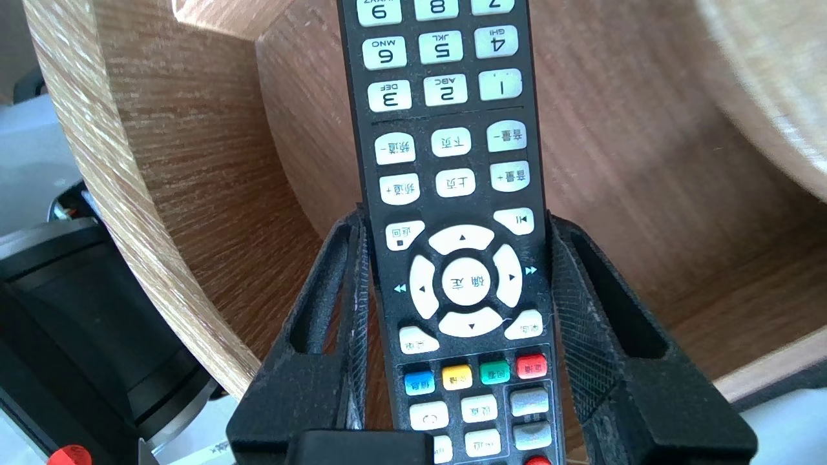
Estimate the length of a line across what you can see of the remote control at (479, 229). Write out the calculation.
Real size ≈ 4.6 cm
Edge pixels: (370, 239), (544, 224)
Size in the image = √((544 - 370)² + (239 - 224)²) = 175 px
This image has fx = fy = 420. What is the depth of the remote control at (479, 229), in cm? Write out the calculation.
Depth = focal length · real size / size in the image = 420 · 4.6 / 175 = 11.0 cm
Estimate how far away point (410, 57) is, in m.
0.10
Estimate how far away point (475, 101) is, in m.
0.10
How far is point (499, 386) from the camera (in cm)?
11.3
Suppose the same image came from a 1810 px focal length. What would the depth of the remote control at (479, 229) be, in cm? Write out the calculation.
Depth = focal length · real size / size in the image = 1810 · 4.6 / 175 = 47.6 cm
